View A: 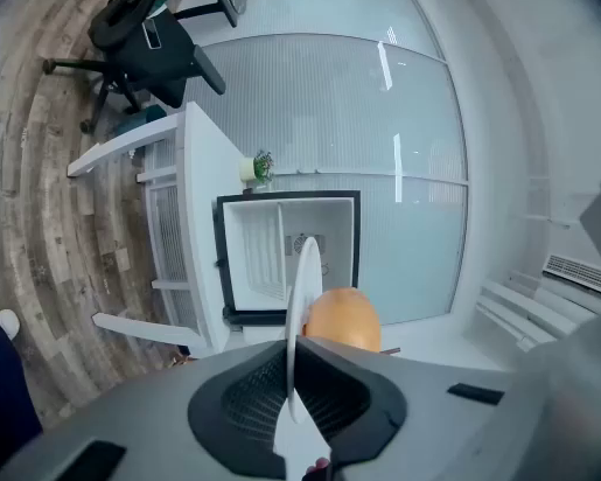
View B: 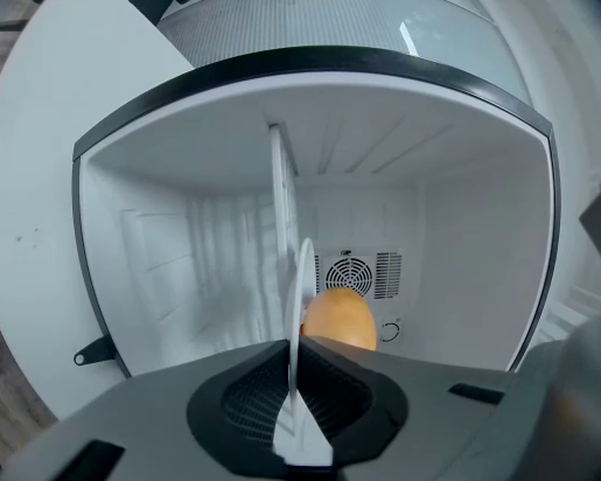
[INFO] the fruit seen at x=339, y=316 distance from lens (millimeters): 118
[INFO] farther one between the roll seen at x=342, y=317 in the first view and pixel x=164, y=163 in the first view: pixel x=164, y=163 in the first view
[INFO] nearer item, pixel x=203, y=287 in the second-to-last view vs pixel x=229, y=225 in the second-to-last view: pixel x=203, y=287 in the second-to-last view
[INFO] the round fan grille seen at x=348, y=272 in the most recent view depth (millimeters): 288
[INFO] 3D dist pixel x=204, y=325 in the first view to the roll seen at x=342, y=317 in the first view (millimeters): 529
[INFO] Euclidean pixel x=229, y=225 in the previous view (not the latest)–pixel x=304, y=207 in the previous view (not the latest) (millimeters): 312
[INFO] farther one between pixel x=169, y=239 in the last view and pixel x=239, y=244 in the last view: pixel x=239, y=244 in the last view
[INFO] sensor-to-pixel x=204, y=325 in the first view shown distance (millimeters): 474
